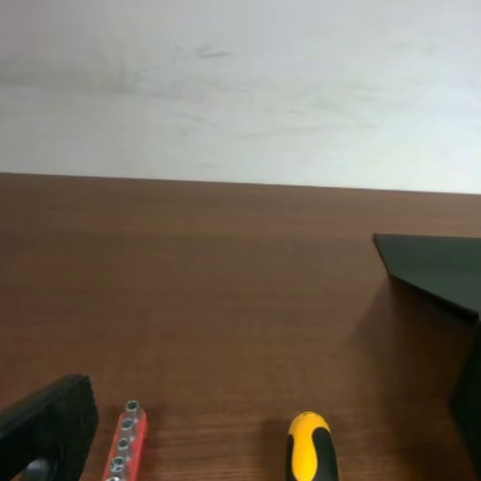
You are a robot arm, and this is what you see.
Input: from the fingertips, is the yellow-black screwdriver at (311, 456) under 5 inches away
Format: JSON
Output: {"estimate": false}
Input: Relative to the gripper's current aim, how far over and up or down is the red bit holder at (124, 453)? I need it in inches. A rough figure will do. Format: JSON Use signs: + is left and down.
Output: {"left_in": 4, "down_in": 6}
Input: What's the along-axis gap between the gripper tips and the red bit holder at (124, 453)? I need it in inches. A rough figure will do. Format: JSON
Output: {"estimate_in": 4}
